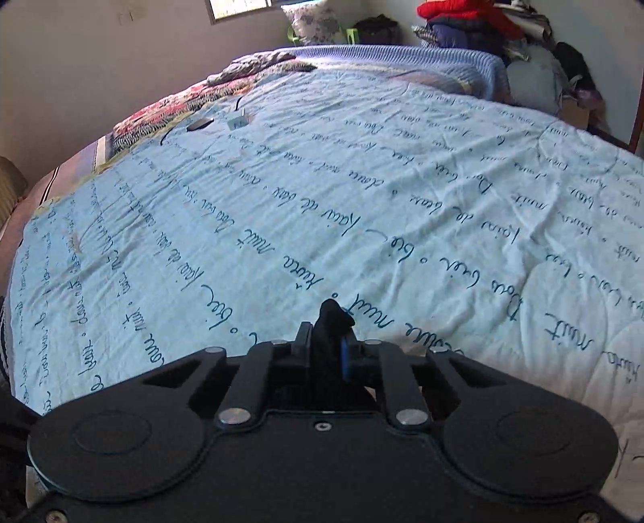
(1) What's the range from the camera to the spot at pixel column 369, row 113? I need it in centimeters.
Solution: 45.9
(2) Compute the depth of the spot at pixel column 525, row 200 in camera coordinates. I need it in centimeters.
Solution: 25.1
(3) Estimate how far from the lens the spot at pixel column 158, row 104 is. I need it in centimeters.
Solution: 116.6
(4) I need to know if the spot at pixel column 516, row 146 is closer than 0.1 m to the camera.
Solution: No
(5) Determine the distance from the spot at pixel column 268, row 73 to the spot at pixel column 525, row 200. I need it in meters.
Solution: 1.150
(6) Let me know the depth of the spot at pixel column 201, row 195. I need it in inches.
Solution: 13.9
